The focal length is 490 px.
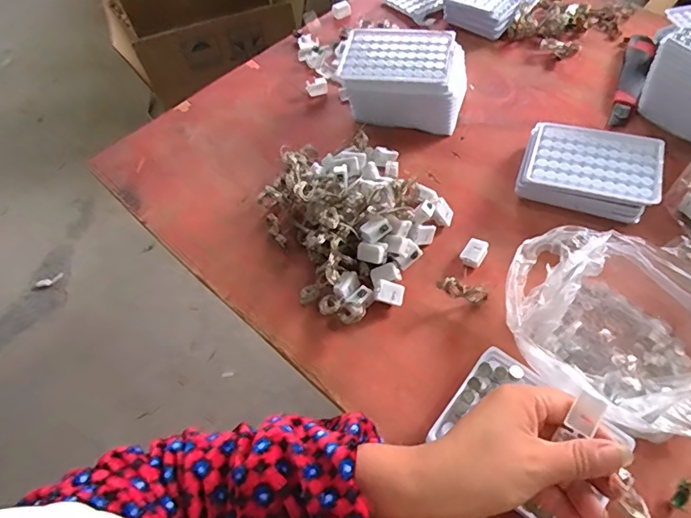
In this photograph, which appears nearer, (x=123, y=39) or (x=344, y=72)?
(x=344, y=72)

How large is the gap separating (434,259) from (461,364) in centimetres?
11.3

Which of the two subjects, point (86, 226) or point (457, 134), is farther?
point (86, 226)

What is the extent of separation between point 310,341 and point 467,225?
0.199 meters

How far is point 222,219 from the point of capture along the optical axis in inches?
22.14

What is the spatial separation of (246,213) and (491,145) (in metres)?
0.295

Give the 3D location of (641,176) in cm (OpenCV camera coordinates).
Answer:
(30.0, -8.3, 46.0)

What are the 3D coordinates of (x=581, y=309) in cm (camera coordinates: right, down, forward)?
(22.2, 4.8, 43.7)

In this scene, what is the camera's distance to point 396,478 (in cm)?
29.2

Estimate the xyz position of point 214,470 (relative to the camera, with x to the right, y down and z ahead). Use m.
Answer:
(-0.082, 0.136, 0.333)

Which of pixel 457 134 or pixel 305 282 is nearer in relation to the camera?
pixel 305 282

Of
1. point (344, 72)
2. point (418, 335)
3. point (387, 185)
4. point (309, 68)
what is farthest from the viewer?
point (309, 68)

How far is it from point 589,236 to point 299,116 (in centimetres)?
39.5

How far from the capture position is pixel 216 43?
4.068ft

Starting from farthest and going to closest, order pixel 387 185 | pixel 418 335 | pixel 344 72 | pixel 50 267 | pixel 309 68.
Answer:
pixel 50 267, pixel 309 68, pixel 344 72, pixel 387 185, pixel 418 335

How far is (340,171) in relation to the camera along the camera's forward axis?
48.0 centimetres

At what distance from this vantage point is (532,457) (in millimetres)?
282

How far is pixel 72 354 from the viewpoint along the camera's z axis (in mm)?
1087

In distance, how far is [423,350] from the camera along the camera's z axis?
1.439ft

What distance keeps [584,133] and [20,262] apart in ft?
4.006

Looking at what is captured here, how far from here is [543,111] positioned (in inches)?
23.11

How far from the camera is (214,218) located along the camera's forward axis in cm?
56.5

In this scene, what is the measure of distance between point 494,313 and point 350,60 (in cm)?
34.1
